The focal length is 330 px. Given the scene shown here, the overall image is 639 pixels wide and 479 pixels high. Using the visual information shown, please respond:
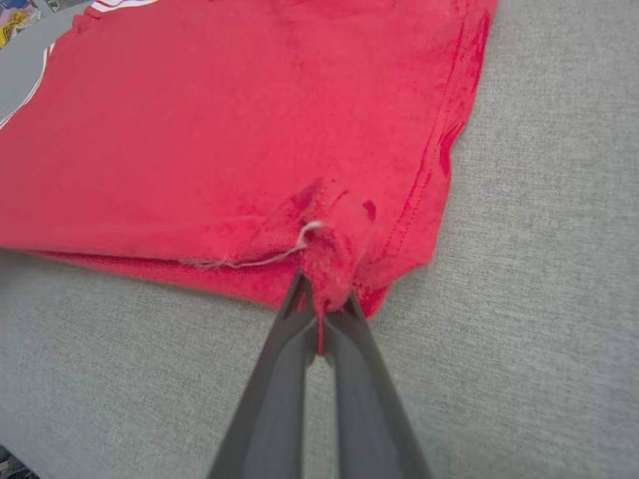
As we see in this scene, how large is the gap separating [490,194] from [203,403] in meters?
0.171

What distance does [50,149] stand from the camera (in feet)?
0.844

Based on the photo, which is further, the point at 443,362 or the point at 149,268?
the point at 149,268

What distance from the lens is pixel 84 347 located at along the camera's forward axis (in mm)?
189

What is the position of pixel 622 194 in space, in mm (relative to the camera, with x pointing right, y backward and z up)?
(129, -140, 19)

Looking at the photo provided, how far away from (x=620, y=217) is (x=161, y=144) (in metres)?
0.256

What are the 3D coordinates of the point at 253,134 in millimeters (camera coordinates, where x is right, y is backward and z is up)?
(-41, -200, 65)

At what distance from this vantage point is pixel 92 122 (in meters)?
0.256

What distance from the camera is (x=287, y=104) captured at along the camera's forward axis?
200 mm

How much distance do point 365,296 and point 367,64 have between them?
13.9 centimetres

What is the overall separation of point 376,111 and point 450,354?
0.128 m

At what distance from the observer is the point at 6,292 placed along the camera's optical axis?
0.739 feet

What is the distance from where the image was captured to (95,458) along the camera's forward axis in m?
0.171

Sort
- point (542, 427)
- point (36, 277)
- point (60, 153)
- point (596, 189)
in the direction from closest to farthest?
point (542, 427) < point (596, 189) < point (36, 277) < point (60, 153)

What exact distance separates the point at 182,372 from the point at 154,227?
0.082 meters

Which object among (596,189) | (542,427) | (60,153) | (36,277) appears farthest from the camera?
(60,153)

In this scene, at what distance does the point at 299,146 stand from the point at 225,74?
95 millimetres

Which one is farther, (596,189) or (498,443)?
(596,189)

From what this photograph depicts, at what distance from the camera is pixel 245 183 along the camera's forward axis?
0.187 m

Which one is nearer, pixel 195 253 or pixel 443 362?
pixel 443 362

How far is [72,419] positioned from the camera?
0.593 ft

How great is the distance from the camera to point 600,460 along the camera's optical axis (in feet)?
0.371

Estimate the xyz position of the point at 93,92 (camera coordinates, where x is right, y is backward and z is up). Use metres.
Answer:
(-0.201, -0.275, 0.130)
